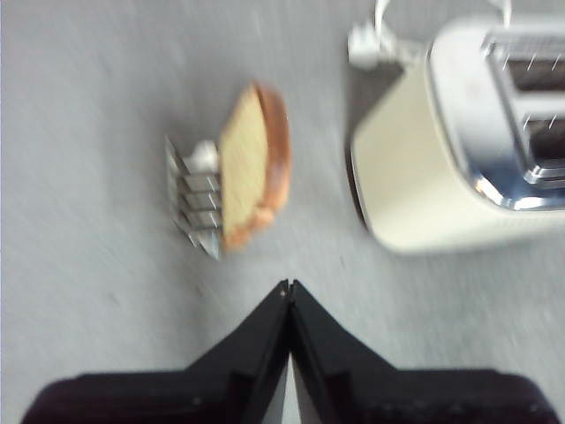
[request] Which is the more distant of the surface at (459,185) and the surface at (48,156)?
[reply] The surface at (48,156) is the farther one.
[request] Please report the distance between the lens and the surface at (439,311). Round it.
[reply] Roughly 43 centimeters.
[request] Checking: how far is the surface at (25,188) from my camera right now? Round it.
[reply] 38 centimeters, roughly.
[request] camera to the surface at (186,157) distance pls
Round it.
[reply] I'd estimate 42 centimeters.
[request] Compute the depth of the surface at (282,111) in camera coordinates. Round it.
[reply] The surface at (282,111) sits about 30 centimeters away.
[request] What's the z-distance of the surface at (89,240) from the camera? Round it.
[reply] Depth: 38 centimeters.
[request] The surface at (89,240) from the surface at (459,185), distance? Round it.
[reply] I'd say 32 centimeters.
